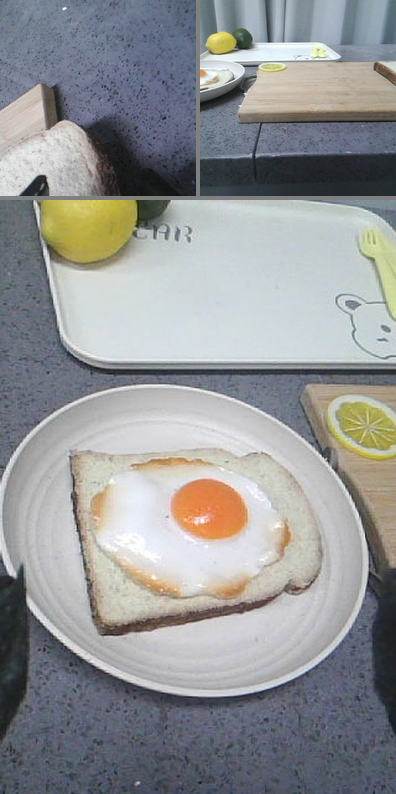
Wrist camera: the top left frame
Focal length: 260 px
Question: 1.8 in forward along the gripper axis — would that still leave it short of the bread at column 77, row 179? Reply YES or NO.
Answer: NO

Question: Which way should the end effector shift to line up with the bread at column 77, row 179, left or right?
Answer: left

